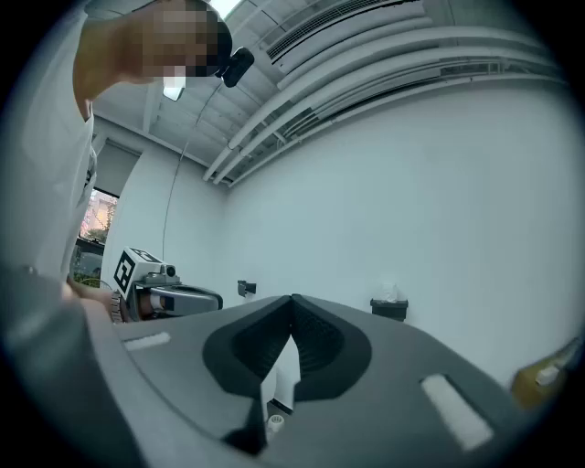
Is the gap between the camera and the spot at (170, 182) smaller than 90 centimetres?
nope
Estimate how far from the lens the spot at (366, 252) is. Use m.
Somewhere near 0.732 metres.
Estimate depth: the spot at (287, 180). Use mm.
Roughly 1359 millimetres.
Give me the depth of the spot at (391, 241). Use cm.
Roughly 65.8 centimetres from the viewpoint.
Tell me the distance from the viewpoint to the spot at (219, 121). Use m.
Depth: 1.382 metres.
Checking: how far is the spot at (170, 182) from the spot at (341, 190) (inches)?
~92.4 inches
